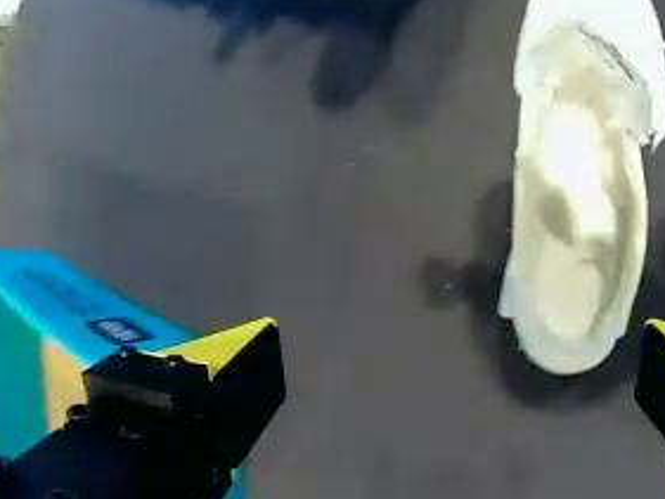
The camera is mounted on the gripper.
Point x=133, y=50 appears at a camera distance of 52.6 cm.
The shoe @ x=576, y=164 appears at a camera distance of 23.6 cm.
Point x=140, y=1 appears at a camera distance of 52.6 cm.
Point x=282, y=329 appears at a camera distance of 43.7 cm.
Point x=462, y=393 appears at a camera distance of 36.9 cm.
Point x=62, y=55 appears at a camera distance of 60.3 cm.
